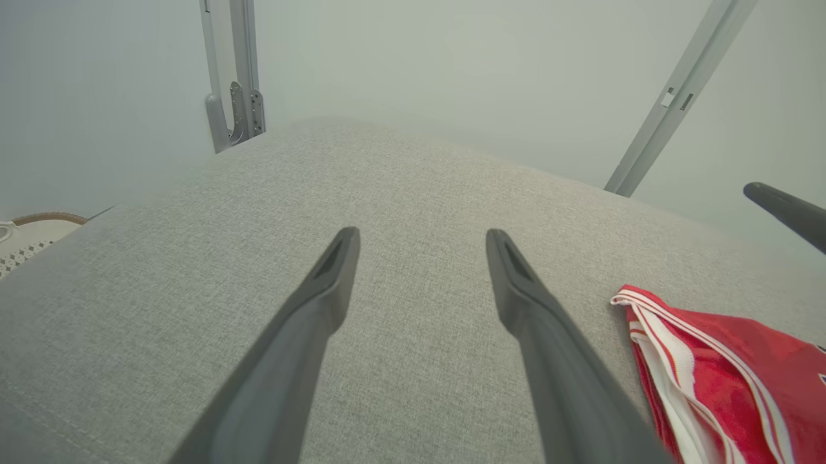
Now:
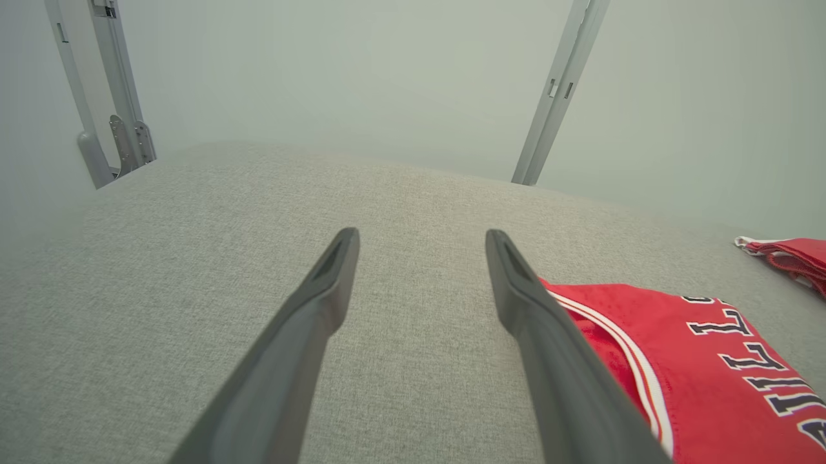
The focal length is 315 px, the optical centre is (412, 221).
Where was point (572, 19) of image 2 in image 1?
[707, 24]
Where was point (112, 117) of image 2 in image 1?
[233, 83]
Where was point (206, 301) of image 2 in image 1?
hidden
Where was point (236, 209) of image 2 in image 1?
[355, 181]
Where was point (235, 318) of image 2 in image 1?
[360, 279]
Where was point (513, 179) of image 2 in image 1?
[607, 187]
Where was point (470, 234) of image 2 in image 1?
[576, 239]
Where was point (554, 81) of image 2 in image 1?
[671, 90]
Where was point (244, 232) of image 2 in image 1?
[364, 203]
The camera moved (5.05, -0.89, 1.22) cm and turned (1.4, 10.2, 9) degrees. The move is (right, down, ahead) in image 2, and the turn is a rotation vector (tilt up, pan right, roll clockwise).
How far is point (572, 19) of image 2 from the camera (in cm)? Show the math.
In image 1: (707, 24)
Lens distortion: too large to triangulate
Depth by eye ≈ 63.8 cm
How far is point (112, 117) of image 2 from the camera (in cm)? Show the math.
In image 1: (233, 83)
Lens distortion: too large to triangulate
Depth by eye ≈ 73.2 cm
